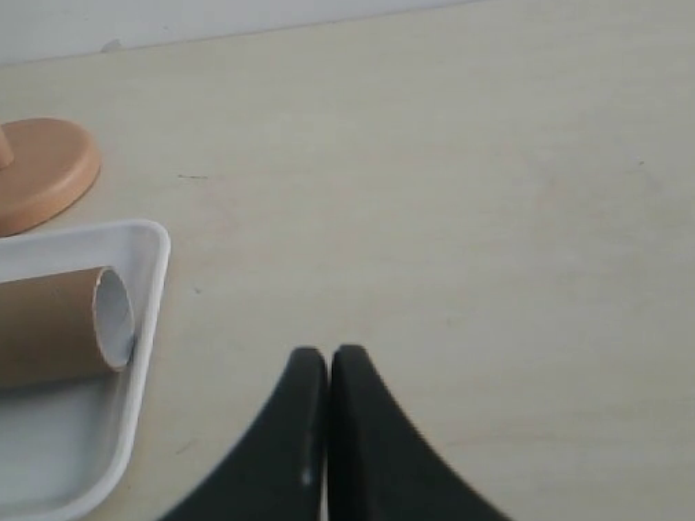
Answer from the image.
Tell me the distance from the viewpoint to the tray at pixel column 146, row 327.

That's 0.353 m.

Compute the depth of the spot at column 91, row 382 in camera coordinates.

About 0.343 m from the camera.

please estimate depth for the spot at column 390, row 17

I'd say 0.637 m.

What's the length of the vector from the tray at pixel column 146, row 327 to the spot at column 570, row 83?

~0.354 m

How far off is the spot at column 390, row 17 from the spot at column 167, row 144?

Estimated: 0.262 m.

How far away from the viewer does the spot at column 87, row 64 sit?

The depth is 0.637 m.

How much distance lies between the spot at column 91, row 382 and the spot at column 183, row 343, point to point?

It's about 0.048 m.

